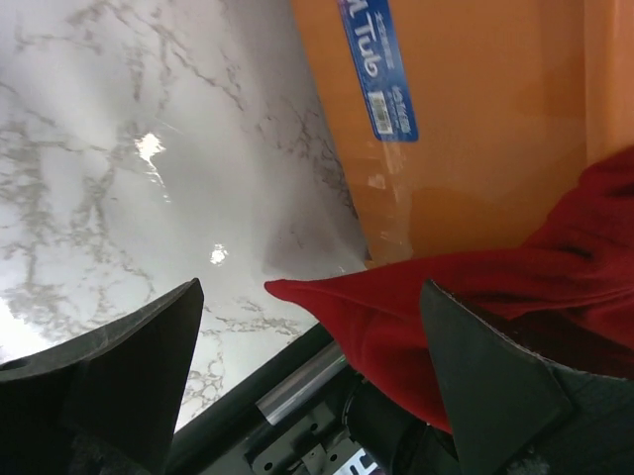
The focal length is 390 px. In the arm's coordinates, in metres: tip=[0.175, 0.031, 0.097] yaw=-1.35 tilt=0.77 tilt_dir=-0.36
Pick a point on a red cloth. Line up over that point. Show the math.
Red cloth: pixel (571, 269)
Going straight down, the gripper lands at: (237, 241)
Gap right in the image ≈ 0.040 m
Gap up in the image ≈ 0.024 m (measured parallel to the ground, though from here the point appears below the landing spot)
Image right, in the arm's axes = (cos(yaw), sin(yaw)) = (cos(-1.35), sin(-1.35)) = (0.219, -0.976)
Image up, in the arm's axes = (-sin(yaw), cos(yaw)) = (0.976, 0.219)
Move = gap right × image right + gap up × image up = 0.040 × (0.219, -0.976) + 0.024 × (0.976, 0.219) = (0.032, -0.034) m
Target = tip + move = (0.175, 0.031) + (0.032, -0.034) = (0.207, -0.003) m
Distance to move = √(0.032² + (-0.034)²) = 0.047 m
Lined up already (within 0.02 m)? 0.047 ≥ 0.02, so no
